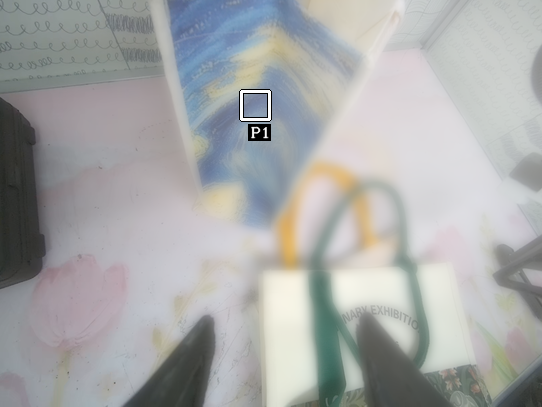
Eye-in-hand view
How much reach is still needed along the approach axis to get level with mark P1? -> 0.166m
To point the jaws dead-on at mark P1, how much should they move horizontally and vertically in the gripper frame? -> left 0.030m; up 0.063m
